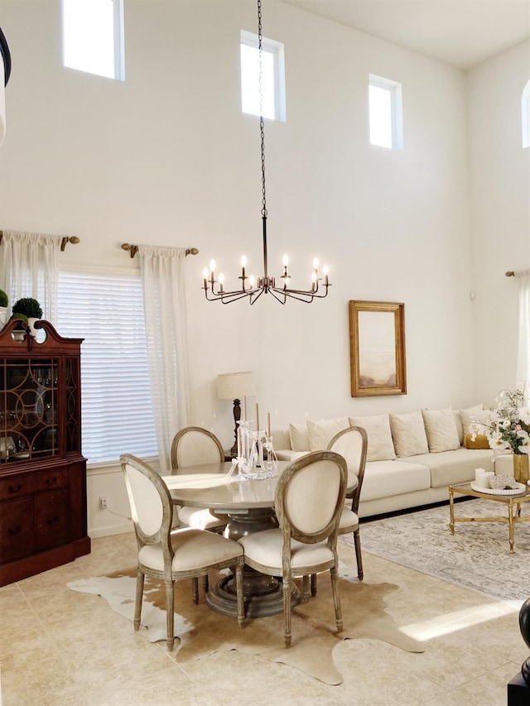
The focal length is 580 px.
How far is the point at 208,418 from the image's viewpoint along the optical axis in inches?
216

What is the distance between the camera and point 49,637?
3.08 meters

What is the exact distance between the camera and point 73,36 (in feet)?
16.8

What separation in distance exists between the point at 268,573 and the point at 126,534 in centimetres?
233

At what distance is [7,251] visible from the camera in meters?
4.50

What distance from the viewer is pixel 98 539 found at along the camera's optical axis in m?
4.86

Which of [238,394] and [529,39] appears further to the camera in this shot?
[529,39]

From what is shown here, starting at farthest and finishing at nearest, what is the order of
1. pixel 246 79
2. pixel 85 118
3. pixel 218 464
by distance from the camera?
pixel 246 79, pixel 85 118, pixel 218 464

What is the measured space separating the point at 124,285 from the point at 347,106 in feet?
11.2

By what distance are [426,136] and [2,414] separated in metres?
5.93

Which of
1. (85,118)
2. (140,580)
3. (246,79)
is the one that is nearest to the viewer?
(140,580)

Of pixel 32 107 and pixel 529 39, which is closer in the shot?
pixel 32 107

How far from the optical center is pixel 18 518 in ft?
13.2

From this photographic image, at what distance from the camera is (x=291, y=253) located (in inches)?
239

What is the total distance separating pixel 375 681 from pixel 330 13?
641 cm

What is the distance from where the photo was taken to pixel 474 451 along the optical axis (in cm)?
638

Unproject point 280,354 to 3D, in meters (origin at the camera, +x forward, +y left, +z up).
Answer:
(5.93, -0.16, -0.02)

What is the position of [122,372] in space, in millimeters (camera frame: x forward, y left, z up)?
(5129, 1252, -175)

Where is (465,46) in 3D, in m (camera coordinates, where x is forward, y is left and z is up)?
(7.09, -2.45, 3.73)

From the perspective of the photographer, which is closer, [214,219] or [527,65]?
[214,219]

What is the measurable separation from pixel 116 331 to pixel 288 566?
2885mm

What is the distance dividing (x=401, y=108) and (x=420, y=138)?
0.44 m

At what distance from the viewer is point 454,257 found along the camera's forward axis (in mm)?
7453
